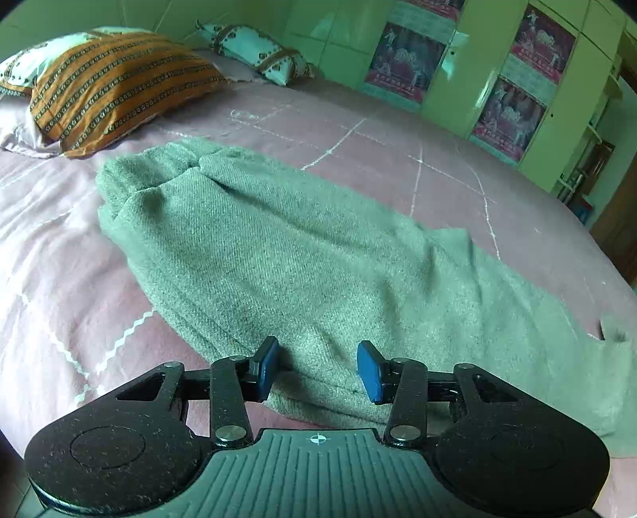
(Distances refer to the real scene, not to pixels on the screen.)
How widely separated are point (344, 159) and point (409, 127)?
1.664 ft

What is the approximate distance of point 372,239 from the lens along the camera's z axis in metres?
0.226

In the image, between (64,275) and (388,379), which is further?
(64,275)

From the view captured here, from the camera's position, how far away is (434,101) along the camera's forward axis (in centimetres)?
150.6

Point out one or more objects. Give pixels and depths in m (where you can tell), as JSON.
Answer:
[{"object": "white patterned pillow", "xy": [259, 52], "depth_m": 0.682}, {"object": "orange striped pillow", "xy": [116, 88], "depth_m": 0.263}, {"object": "pink bedspread", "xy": [60, 247]}]

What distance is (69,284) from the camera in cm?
14.0

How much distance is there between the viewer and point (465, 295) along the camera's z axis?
241 millimetres

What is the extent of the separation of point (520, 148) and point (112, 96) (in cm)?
208.7

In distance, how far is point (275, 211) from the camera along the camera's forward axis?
20.0cm

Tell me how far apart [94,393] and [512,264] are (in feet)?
1.552

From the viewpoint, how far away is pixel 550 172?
4.871ft

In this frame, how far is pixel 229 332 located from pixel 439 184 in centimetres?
47.6

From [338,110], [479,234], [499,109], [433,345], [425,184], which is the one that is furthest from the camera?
[499,109]

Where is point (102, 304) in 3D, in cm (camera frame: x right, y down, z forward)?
(-12.5, 1.6, 14.0)

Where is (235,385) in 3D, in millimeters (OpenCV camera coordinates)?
(-24, 32, 83)

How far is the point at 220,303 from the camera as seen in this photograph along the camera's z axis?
0.139m

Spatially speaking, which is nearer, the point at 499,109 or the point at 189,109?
the point at 189,109

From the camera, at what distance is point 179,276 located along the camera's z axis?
0.458 feet
